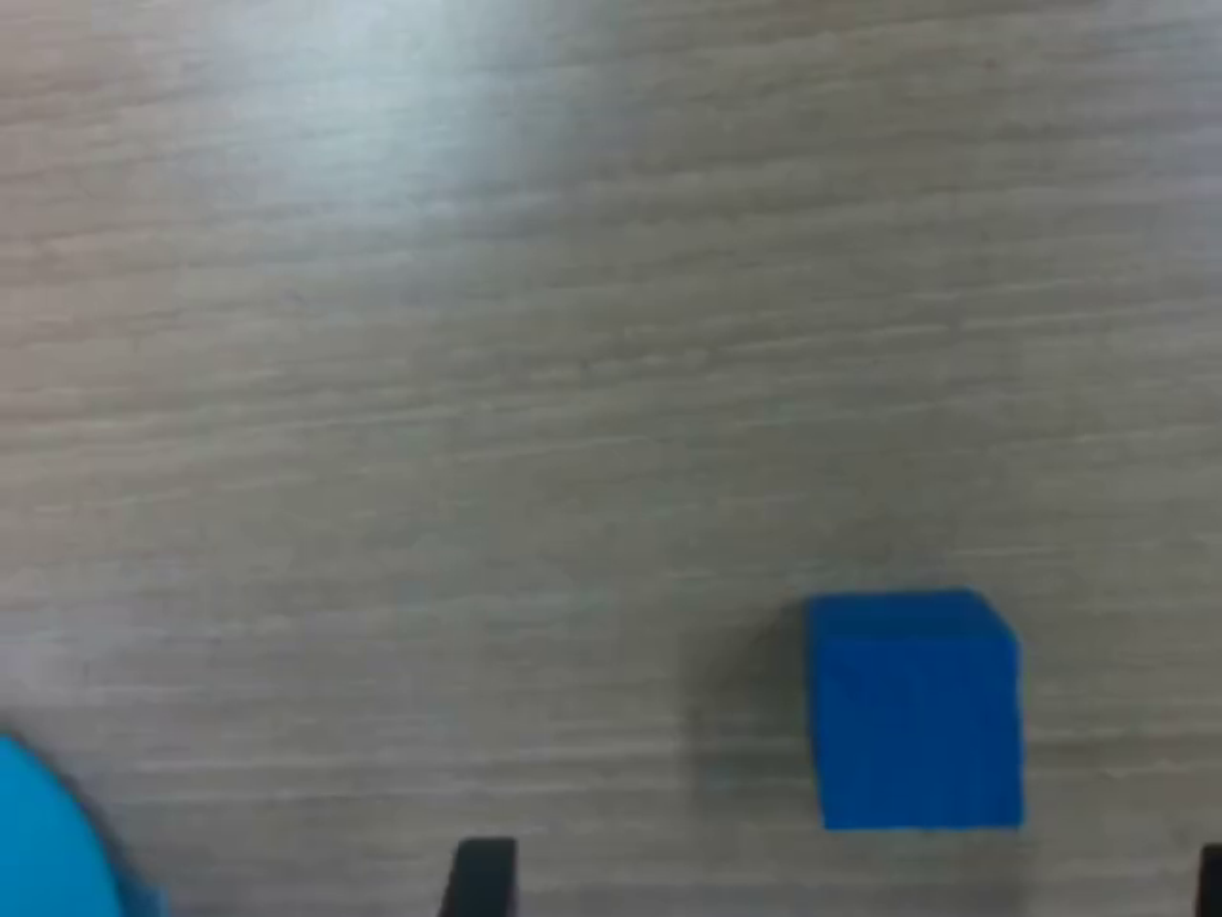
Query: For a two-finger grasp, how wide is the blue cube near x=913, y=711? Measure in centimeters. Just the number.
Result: 2.6
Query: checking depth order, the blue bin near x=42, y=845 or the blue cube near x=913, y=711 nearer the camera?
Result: blue cube
